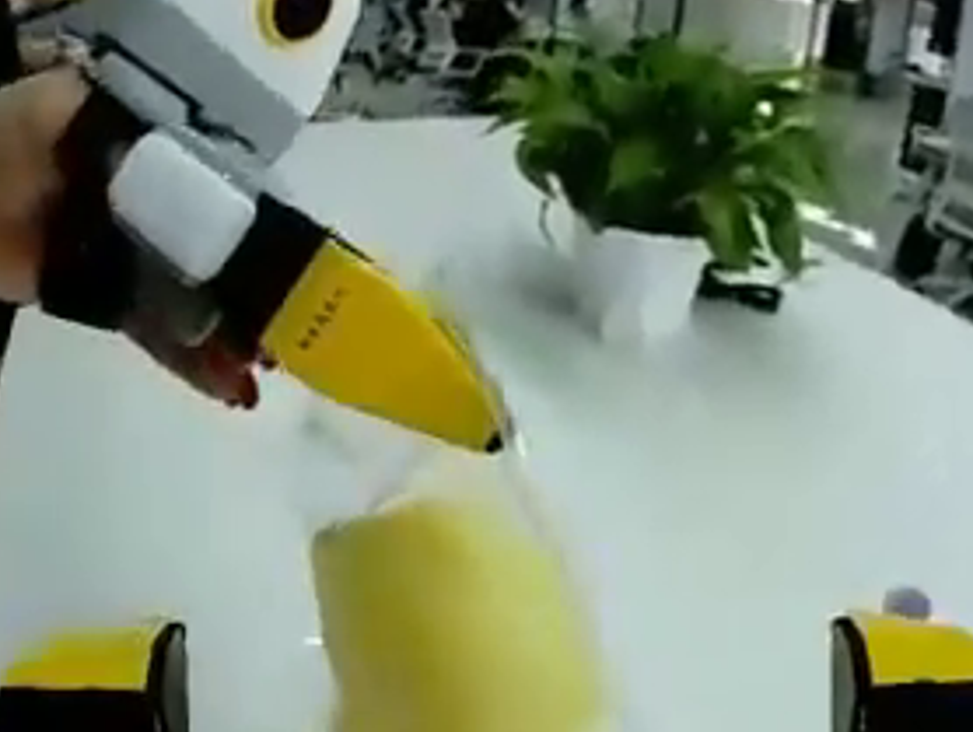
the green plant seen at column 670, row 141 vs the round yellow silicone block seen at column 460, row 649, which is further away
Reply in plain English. Ranking the green plant seen at column 670, row 141 and the round yellow silicone block seen at column 460, row 649 by depth, the farther comes out as the green plant.
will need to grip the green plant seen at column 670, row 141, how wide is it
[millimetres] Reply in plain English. In reality, the green plant seen at column 670, row 141 is 189 mm wide.
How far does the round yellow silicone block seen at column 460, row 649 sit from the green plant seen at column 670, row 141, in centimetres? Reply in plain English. The round yellow silicone block seen at column 460, row 649 lies at a distance from the green plant seen at column 670, row 141 of about 59.1 cm.
